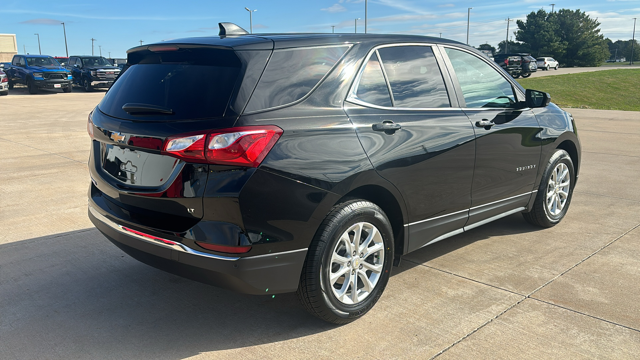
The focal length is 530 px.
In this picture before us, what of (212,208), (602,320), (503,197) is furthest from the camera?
(503,197)

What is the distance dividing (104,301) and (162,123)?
1.44 meters

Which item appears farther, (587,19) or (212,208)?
(587,19)

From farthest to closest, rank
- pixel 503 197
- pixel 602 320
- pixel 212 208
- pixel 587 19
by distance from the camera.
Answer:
pixel 587 19 > pixel 503 197 > pixel 602 320 > pixel 212 208

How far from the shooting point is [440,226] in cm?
384

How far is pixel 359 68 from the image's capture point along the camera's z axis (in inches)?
131

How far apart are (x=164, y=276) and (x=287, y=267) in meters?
1.50

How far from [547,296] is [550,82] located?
28.6m

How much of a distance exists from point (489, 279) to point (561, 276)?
0.55m

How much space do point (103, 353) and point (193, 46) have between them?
1.81m

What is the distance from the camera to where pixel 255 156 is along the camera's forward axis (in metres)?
2.70

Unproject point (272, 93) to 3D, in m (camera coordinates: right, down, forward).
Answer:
(-0.26, -0.48, 2.88)

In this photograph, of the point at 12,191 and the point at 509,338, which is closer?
the point at 509,338

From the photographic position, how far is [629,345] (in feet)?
9.70

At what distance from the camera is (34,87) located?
28.0 metres

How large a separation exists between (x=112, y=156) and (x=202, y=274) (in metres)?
1.01

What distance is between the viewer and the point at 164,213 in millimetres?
2857

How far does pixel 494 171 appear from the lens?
4199 millimetres

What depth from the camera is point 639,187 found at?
679cm

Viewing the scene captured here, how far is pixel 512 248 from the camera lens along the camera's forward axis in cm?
457

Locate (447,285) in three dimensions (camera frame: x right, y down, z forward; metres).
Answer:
(0.92, 0.76, 3.79)

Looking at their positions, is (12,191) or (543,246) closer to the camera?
(543,246)

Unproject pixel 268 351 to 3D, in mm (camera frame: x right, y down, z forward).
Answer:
(-288, 956, 2934)
